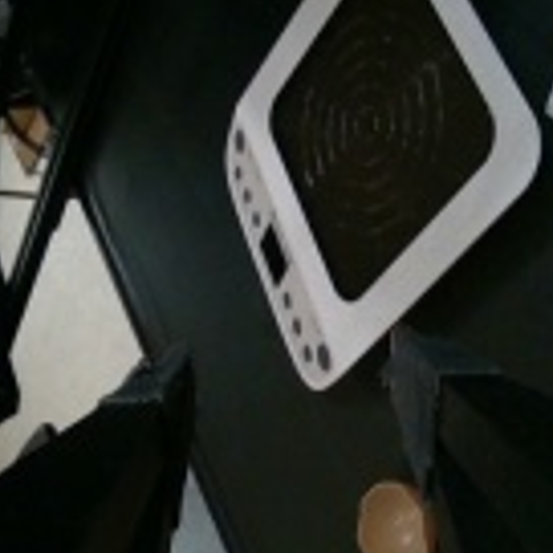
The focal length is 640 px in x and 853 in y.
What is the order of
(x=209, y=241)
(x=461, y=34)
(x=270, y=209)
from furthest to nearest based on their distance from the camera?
(x=209, y=241), (x=270, y=209), (x=461, y=34)

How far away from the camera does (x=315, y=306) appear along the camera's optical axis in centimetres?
38.0

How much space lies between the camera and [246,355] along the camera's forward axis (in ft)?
1.506

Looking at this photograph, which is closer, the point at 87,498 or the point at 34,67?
the point at 87,498

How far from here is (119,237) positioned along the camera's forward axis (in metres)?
0.572

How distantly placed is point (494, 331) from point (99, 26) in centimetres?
40.2

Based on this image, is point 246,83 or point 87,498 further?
point 246,83

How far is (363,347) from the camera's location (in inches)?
14.02

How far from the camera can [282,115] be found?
39.9cm

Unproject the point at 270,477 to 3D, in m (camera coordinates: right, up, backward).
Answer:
(-0.004, -0.105, -0.443)

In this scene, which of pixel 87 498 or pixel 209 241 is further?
pixel 209 241

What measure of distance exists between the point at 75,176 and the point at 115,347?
1.129 meters

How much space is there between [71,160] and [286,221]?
0.305 m

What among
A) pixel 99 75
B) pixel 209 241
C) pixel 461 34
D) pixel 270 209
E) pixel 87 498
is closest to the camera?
pixel 87 498

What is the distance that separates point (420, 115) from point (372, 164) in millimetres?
34

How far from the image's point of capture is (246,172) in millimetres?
424

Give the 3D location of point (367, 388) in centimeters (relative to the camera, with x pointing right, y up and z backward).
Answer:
(5.5, -5.1, -38.9)

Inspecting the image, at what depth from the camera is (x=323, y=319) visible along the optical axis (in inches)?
14.74

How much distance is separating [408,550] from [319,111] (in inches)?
7.58

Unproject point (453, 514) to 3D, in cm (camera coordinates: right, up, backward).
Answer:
(3.3, -3.3, -11.8)

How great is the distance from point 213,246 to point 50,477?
0.396 meters

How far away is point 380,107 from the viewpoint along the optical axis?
351 millimetres

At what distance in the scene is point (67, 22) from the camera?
636 mm
